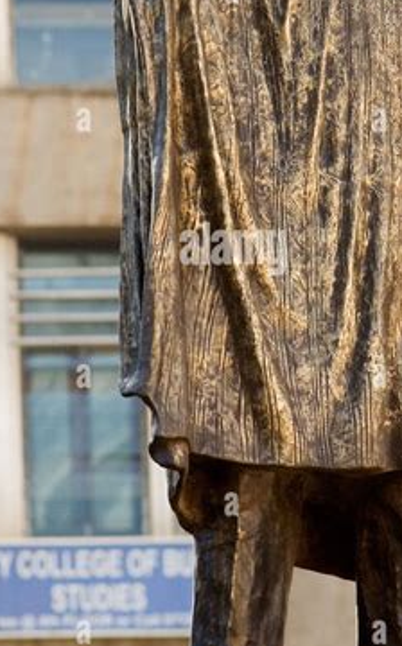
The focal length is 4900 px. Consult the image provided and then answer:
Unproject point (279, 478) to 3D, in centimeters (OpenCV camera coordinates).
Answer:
(25, 49, 1548)

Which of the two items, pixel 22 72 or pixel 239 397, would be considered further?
pixel 22 72

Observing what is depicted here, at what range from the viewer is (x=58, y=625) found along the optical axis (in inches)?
1337

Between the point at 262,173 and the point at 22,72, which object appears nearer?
the point at 262,173

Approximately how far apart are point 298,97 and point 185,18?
44 cm

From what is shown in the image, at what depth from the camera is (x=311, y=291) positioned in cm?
1554

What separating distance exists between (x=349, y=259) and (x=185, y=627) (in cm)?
1851

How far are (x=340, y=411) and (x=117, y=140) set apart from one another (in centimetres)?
1900

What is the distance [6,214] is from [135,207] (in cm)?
1916

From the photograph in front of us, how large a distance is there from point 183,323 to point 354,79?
0.98 meters

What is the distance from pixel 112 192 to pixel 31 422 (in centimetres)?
179

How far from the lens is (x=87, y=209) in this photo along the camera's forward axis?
3456cm

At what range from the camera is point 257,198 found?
15.5 meters

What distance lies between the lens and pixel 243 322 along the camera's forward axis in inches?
608

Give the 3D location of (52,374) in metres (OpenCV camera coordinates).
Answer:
(-1.05, 0.36, 34.89)

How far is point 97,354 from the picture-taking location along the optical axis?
35.0 metres

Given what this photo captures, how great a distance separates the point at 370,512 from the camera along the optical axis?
15.7m

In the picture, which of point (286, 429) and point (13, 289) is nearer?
point (286, 429)

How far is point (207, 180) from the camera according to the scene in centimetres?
1556

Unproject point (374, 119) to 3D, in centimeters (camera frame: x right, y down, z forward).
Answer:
(55, -65, 1569)

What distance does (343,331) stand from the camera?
15.5 m
